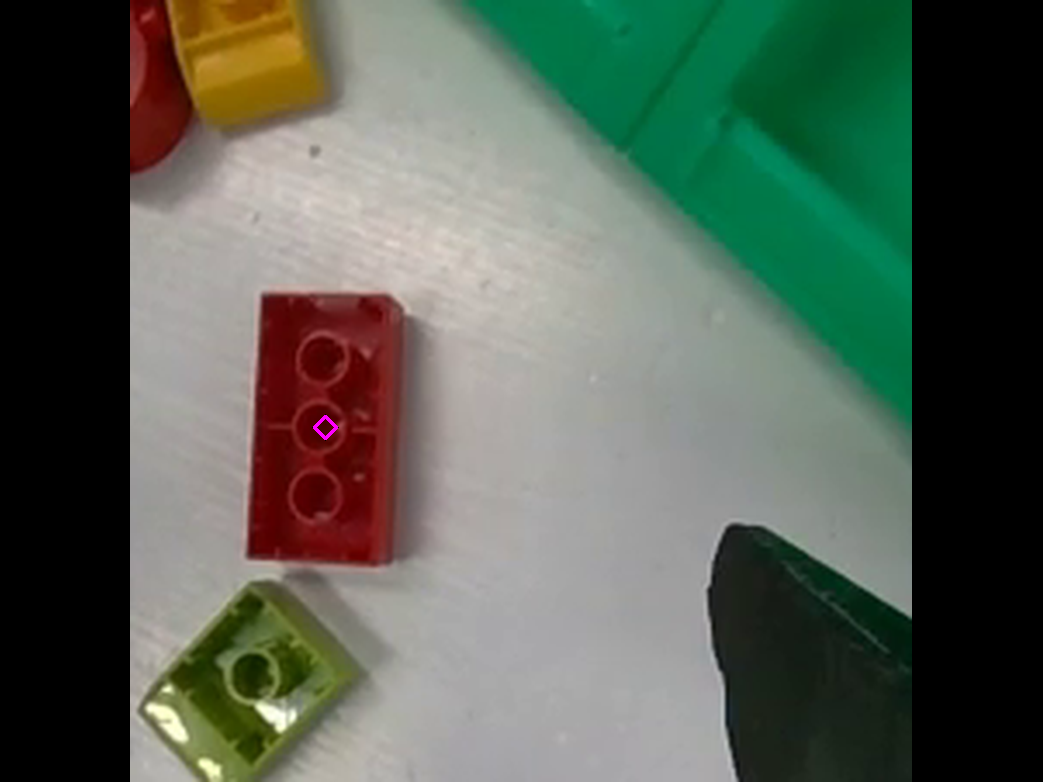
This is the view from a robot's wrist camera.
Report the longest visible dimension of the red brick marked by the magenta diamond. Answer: 64 mm
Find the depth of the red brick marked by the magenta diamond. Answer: 330 mm
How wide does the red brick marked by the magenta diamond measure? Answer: 35 mm
